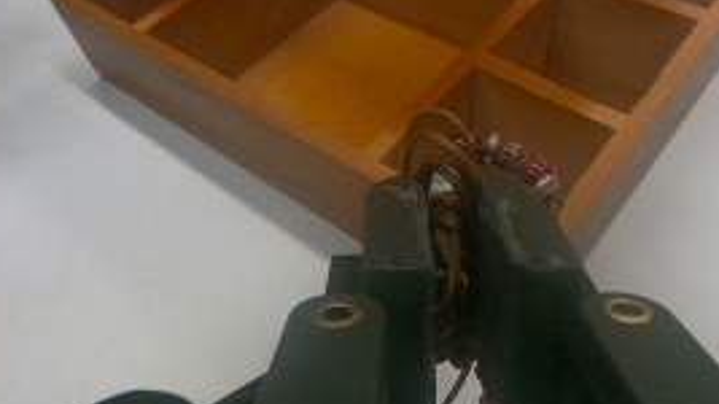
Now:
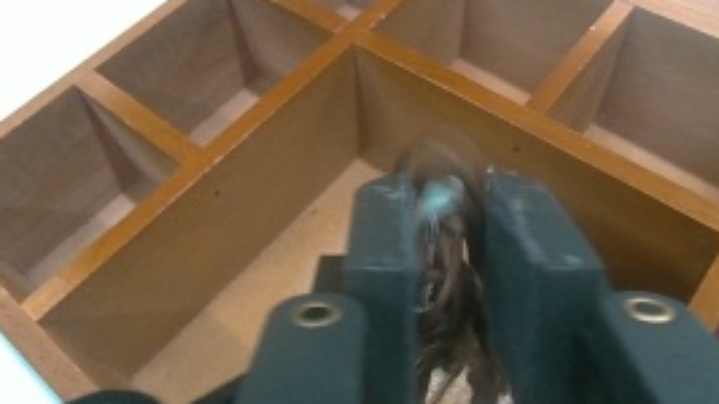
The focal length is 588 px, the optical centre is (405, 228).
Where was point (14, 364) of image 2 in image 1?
[111, 117]
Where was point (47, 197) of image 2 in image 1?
[132, 13]
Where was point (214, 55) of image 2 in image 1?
out of view
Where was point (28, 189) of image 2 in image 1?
[122, 2]
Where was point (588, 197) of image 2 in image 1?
out of view
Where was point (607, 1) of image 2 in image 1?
out of view
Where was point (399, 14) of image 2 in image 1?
out of view
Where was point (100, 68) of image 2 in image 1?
out of view
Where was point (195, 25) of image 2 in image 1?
out of view
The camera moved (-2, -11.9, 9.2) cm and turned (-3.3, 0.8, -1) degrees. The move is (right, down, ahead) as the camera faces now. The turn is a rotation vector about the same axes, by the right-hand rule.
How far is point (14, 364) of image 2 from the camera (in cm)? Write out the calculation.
Same point in image 1: (111, 117)
Lens distortion: small
Without the rotation = (111, 117) rotated by (3.3, -0.8, 1) degrees = (99, 75)
Parallax in y = 75 - 364 = -289 px
Pixels from centre = 75 - 228 = -153 px
Depth = (focal length · move down - pixels from centre · move ahead) / parallax = (588 · (-11.9) - (-153) · 9.2) / (-289) = (-6997.2 - (-1407.6)) / (-289) = -5589.6 / (-289) = 19.3 cm
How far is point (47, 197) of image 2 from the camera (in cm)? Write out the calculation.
Same point in image 1: (132, 13)
Lens distortion: small
Without the rotation = (132, 13) rotated by (3.3, -0.8, 1) degrees = (120, -33)
Parallax in y = -33 - 197 = -230 px
Pixels from centre = -33 - 228 = -261 px
Depth = (focal length · move down - pixels from centre · move ahead) / parallax = (588 · (-11.9) - (-261) · 9.2) / (-230) = (-6997.2 - (-2401.2)) / (-230) = -4596 / (-230) = 20.0 cm
